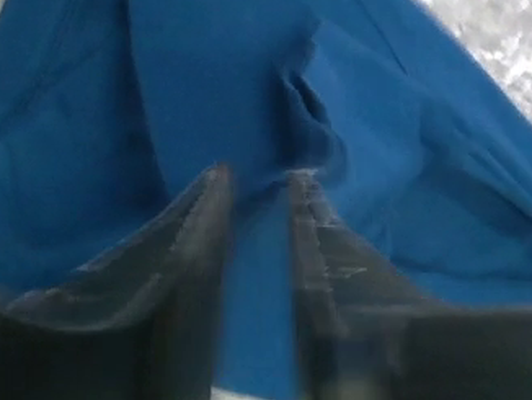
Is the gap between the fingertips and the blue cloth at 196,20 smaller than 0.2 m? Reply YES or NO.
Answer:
YES
